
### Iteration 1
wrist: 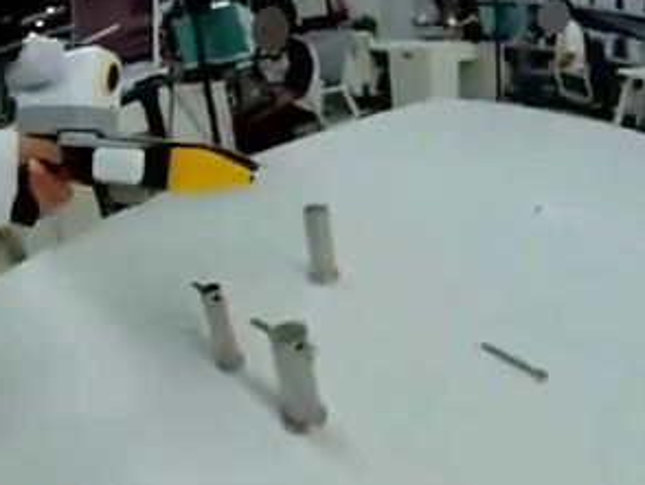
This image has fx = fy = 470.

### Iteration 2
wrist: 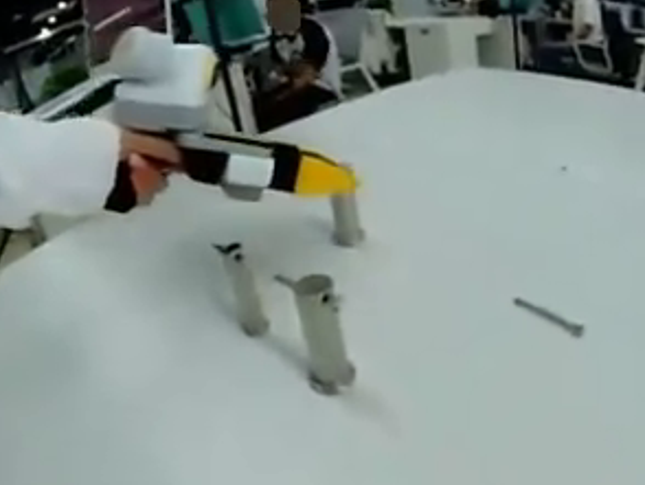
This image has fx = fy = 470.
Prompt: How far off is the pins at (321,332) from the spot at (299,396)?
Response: Roughly 0.05 meters.

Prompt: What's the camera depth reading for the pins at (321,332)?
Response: Roughly 0.22 meters.

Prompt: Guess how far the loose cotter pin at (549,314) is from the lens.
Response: Roughly 0.27 meters.

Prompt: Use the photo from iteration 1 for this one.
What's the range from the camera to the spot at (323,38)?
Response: Roughly 2.84 meters.

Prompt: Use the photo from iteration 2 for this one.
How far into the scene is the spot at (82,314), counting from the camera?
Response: Roughly 0.37 meters.

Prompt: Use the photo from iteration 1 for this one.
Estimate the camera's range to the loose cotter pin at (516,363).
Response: Roughly 0.28 meters.

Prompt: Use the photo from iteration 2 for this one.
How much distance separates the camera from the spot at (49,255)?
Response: Roughly 0.51 meters.

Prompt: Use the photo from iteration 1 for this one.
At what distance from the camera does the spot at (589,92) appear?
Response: Roughly 3.69 meters.

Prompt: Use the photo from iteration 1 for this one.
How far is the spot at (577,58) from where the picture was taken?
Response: Roughly 3.68 meters.

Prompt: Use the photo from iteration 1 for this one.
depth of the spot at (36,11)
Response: Roughly 4.08 meters.

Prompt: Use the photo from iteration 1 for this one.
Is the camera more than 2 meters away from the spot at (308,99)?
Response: Yes.

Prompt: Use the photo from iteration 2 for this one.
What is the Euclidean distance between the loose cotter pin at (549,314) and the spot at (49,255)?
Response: Roughly 0.54 meters.

